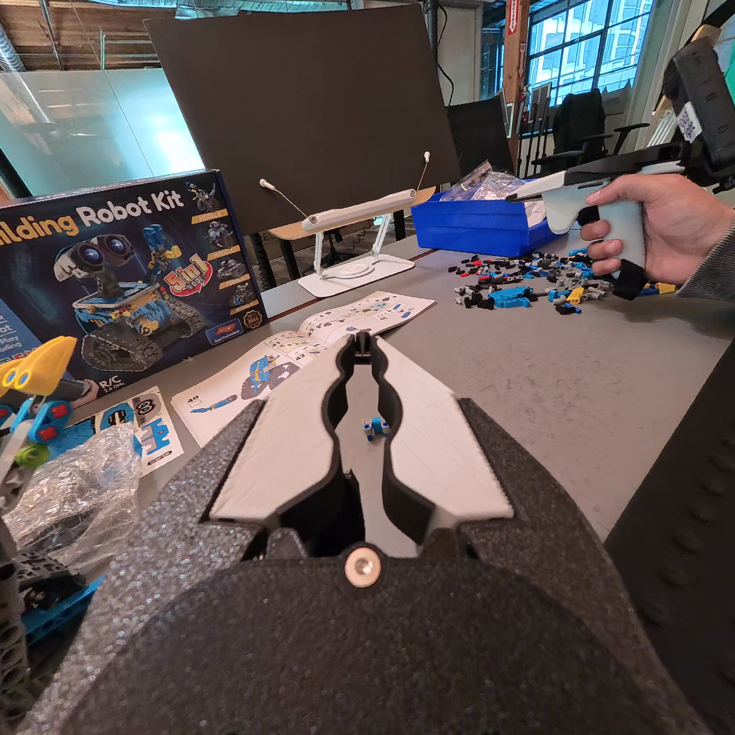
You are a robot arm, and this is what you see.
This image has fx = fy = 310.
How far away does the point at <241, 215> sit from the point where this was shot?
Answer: about 0.5 metres
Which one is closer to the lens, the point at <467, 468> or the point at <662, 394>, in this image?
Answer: the point at <467, 468>
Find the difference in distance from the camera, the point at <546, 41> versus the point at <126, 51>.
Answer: about 1.9 metres
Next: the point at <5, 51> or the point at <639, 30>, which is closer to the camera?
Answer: the point at <5, 51>
